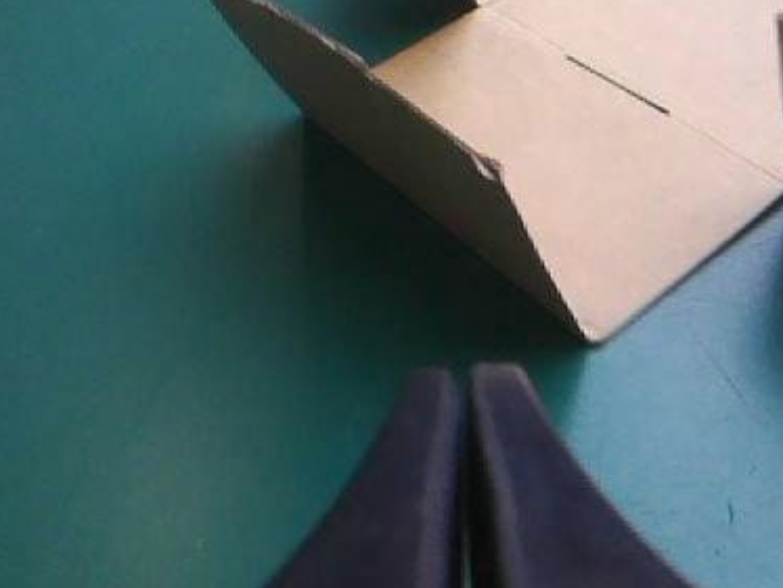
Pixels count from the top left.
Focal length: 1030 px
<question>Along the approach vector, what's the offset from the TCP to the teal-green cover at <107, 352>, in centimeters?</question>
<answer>around 21.2 centimeters</answer>
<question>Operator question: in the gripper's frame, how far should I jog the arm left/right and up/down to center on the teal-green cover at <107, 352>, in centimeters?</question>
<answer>left by 11.8 centimeters; down by 11.3 centimeters</answer>
